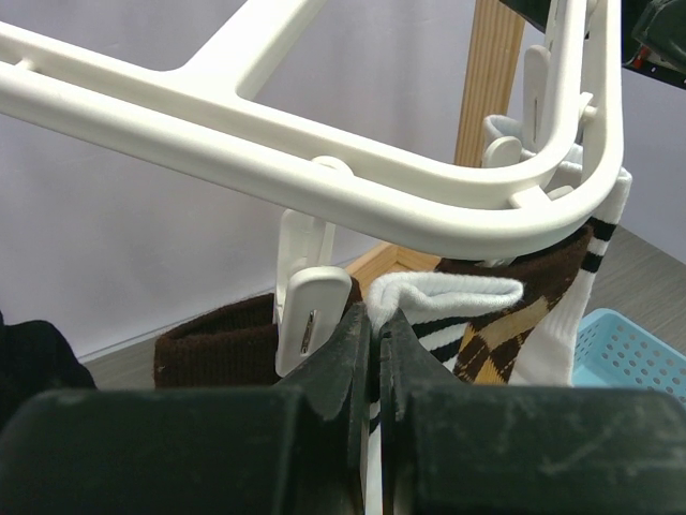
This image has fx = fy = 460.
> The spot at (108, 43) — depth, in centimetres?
Close to 44.6 cm.
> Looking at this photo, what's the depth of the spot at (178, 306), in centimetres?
The spot at (178, 306) sits about 63.2 cm away.
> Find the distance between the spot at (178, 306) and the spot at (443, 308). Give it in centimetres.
It comes to 54.8 cm.
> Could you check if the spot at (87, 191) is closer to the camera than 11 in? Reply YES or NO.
NO.
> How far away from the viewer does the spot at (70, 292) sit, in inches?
It's 21.7 in away.
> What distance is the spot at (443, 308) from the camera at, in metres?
It's roughly 0.146 m from the lens.
